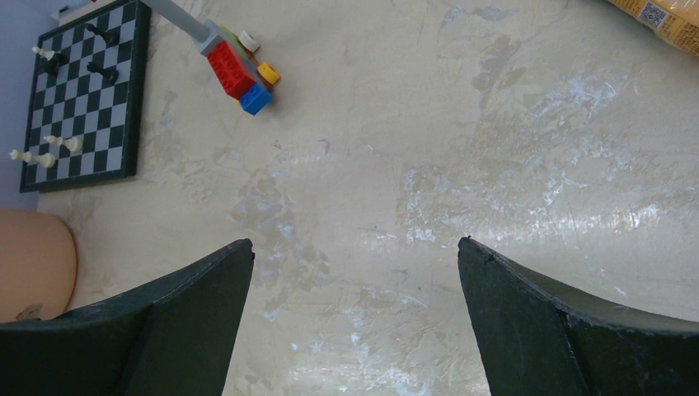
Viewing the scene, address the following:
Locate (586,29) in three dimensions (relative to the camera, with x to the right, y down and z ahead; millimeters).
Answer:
(205, -154, 314)

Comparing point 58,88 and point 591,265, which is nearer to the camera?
point 591,265

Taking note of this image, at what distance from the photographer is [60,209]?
24.86 inches

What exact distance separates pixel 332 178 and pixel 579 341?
0.346 meters

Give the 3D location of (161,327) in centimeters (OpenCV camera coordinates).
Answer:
(-4.3, 2.7, 7.8)

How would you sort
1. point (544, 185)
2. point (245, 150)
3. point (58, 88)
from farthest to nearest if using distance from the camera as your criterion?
point (58, 88)
point (245, 150)
point (544, 185)

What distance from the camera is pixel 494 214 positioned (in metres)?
0.327

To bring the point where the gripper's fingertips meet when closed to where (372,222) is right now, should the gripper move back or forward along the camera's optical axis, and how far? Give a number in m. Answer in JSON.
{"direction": "forward", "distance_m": 0.229}

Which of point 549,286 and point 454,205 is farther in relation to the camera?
point 454,205

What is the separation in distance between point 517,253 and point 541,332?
252 millimetres

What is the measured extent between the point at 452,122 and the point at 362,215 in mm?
132

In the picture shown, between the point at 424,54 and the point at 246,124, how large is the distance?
241 mm

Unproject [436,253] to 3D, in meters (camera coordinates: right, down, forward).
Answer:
(0.077, 0.049, 0.345)

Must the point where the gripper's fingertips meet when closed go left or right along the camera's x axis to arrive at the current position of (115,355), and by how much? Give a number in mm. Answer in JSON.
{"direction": "left", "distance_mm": 41}

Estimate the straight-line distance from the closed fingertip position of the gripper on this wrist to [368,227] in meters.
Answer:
0.231

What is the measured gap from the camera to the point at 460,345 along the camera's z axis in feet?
1.069

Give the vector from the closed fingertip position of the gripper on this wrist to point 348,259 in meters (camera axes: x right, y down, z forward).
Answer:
(-0.007, 0.034, 0.236)

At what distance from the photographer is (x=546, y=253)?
30.6 centimetres

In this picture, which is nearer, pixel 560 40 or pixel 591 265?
pixel 591 265

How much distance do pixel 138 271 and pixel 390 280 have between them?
393 millimetres

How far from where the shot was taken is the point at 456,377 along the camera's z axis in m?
0.324

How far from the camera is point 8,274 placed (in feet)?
1.631

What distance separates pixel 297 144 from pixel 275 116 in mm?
54

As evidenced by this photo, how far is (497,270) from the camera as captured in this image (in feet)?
0.358

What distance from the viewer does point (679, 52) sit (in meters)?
0.284

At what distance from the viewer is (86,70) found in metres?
0.615

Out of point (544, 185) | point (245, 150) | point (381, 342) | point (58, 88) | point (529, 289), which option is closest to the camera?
point (529, 289)
